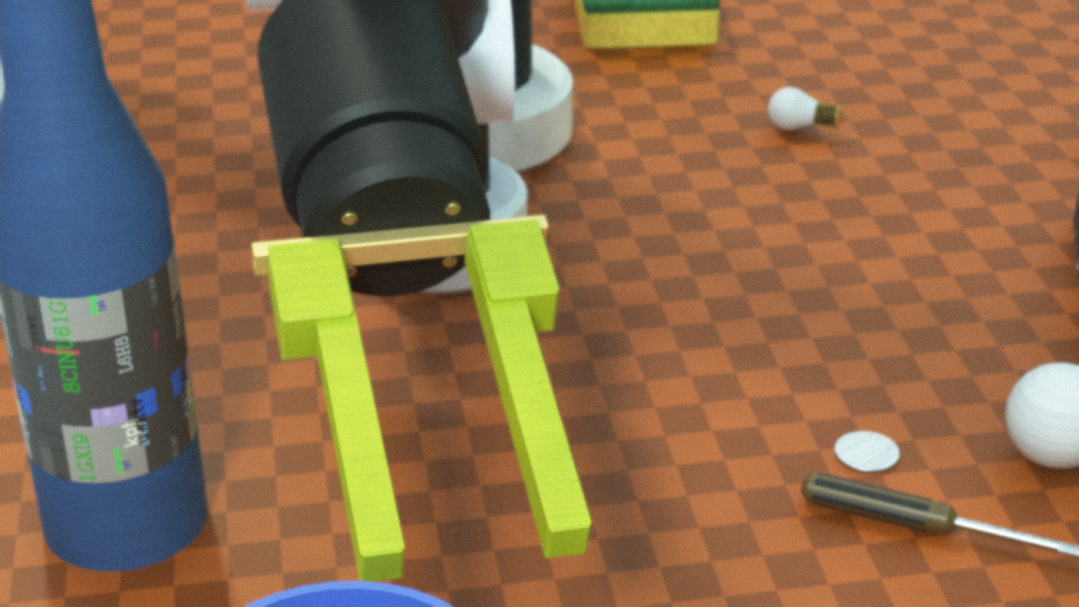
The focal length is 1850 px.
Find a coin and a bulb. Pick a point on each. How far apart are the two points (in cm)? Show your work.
Coin: pixel (866, 452), depth ≈ 71.1 cm
Bulb: pixel (801, 111), depth ≈ 92.7 cm
Difference across the image ≈ 15.3 cm
Depth difference = 92.7 - 71.1 = 21.6 cm
Straight-line distance = √(difference across the image² + depth difference²) = √(15.3² + 21.6²) = 26.5 cm
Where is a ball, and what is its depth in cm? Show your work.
Location: (1047, 415)
Edge pixels: (1042, 366), (1042, 464)
Apparent size = 464 - 366 = 98 px
Real size ≈ 3.7 cm
Distance = focal length × real size / apparent size = 1850 × 3.7 / 98 = 69.8 cm
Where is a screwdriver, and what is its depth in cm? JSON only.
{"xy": [909, 511], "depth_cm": 67.0}
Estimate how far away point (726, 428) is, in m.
0.728
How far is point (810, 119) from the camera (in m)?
0.928
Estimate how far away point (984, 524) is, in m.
0.666
